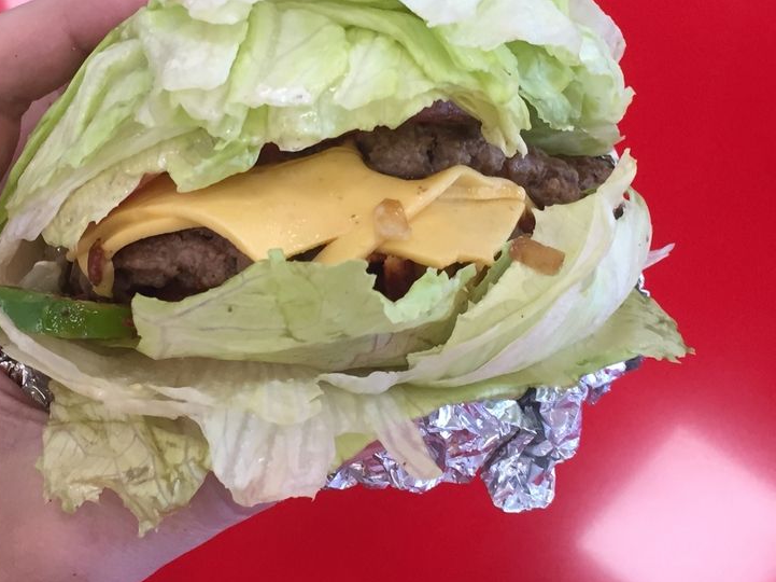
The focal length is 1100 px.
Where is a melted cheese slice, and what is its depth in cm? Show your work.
Position in the image: (324, 210)
Endpoints: (89, 227), (523, 210)
Apparent size = √((523 − 89)² + (227 − 210)²) = 434 px
Real size ≈ 7.4 cm
Distance = focal length × real size / apparent size = 1100 × 7.4 / 434 = 18.8 cm
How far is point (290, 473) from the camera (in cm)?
18.3
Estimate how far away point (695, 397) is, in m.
0.28
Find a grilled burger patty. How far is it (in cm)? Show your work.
Position in the image: (384, 155)
Endpoints: (71, 288), (609, 160)
Apparent size = √((609 − 71)² + (288 − 160)²) = 553 px
Real size ≈ 9.8 cm
Distance = focal length × real size / apparent size = 1100 × 9.8 / 553 = 19.5 cm
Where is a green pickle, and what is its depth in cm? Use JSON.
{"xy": [41, 315], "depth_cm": 19.1}
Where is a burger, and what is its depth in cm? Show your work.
Position in the image: (323, 216)
Endpoints: (31, 365), (621, 51)
Apparent size = √((621 − 31)² + (365 − 51)²) = 668 px
Real size ≈ 11.4 cm
Distance = focal length × real size / apparent size = 1100 × 11.4 / 668 = 18.8 cm
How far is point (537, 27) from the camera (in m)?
0.18
